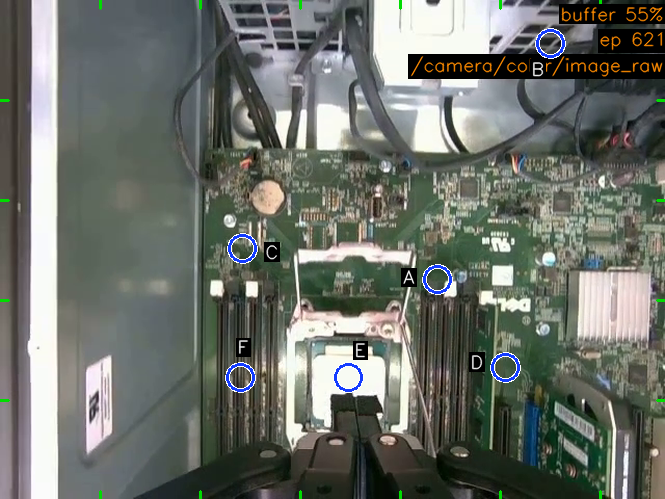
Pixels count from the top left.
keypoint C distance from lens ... 258 millimeters.
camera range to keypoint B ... 242 millimeters.
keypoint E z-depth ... 251 millimeters.
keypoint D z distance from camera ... 260 millimeters.
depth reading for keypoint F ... 257 millimeters.
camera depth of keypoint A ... 258 millimeters.
